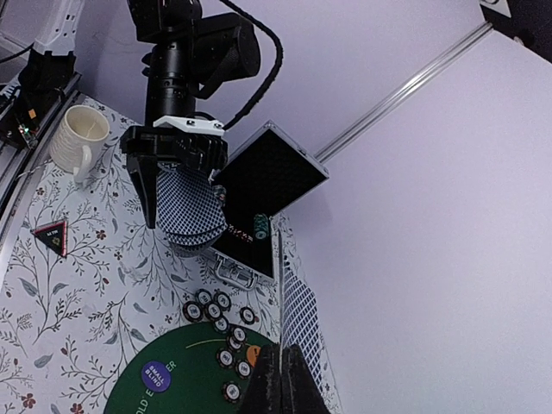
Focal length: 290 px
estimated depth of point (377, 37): 67.0 cm
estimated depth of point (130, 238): 47.0 cm
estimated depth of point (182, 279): 50.7 cm
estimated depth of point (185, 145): 22.1 cm
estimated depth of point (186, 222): 25.0 cm
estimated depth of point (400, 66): 74.7 cm
